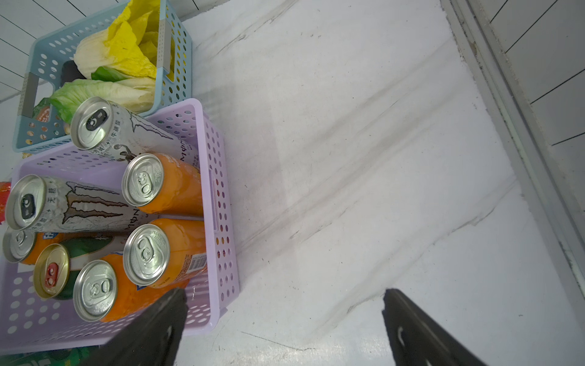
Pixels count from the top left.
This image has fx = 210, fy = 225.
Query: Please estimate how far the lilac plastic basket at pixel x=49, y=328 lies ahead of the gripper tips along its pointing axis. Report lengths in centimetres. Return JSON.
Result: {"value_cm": 12}
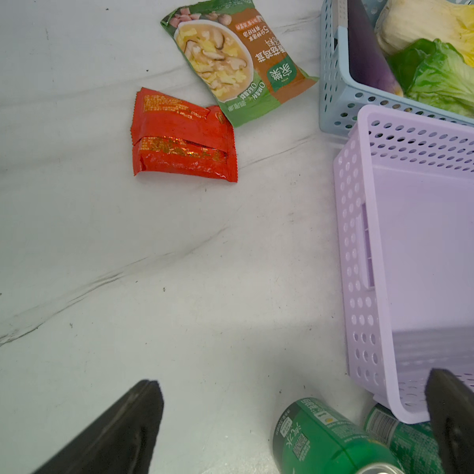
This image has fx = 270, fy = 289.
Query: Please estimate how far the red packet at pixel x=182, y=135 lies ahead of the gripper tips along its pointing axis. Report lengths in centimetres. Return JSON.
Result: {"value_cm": 21}
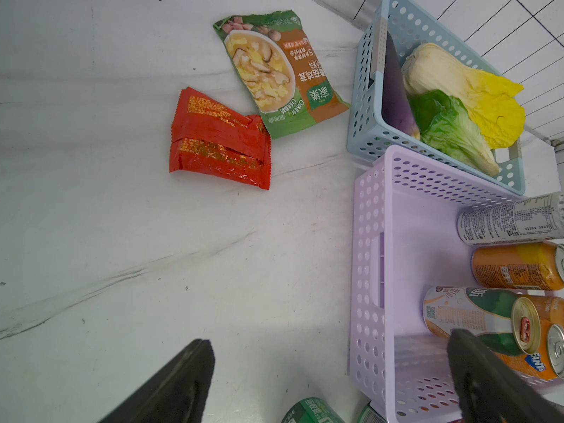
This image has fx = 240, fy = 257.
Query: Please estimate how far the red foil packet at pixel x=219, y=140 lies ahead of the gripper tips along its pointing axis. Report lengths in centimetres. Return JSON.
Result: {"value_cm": 18}
